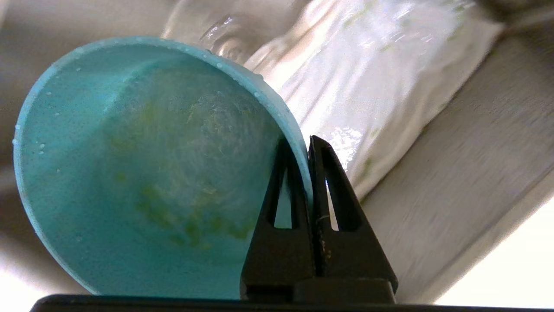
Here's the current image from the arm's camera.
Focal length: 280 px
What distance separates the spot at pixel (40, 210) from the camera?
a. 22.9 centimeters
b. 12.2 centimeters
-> b. 12.2 centimeters
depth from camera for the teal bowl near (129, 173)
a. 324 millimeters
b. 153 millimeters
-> b. 153 millimeters
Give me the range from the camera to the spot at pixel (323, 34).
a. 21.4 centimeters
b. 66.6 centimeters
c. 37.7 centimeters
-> c. 37.7 centimeters
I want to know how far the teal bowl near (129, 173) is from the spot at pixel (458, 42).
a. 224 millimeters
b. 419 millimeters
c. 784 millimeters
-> b. 419 millimeters
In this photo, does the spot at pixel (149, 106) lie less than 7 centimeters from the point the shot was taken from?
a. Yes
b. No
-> b. No
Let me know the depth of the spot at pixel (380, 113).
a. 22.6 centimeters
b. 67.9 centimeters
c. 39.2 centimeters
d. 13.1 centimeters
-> c. 39.2 centimeters
